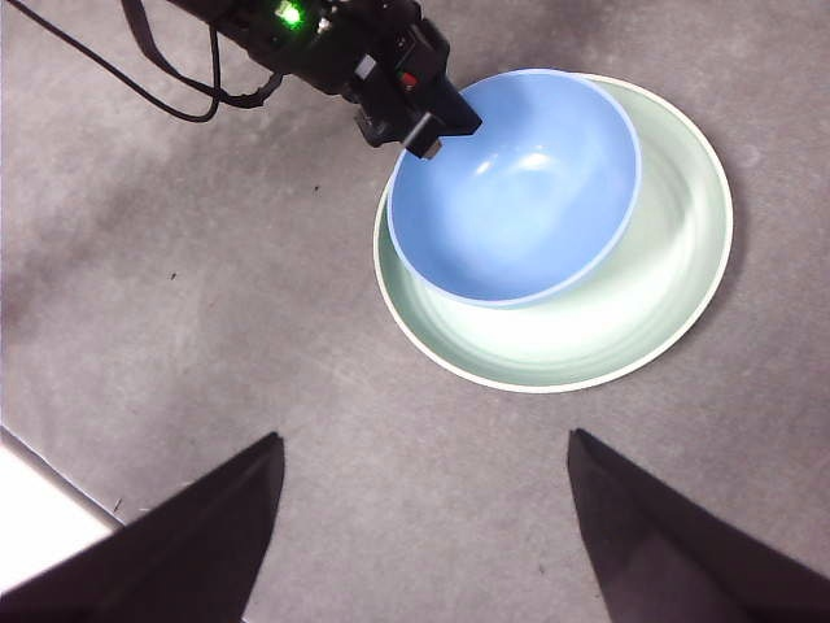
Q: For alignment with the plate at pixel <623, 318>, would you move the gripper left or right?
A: right
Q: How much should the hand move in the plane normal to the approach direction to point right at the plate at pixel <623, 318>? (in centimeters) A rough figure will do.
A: right: 11 centimeters, then down: 5 centimeters
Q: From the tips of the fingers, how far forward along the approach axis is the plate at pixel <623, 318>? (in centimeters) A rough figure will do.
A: around 20 centimeters
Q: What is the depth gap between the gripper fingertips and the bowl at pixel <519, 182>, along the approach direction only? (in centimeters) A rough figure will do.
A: around 27 centimeters
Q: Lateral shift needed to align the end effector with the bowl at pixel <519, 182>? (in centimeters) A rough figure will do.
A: right: 6 centimeters
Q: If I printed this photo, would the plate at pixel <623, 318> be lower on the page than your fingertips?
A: no
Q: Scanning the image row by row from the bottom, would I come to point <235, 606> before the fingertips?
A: yes
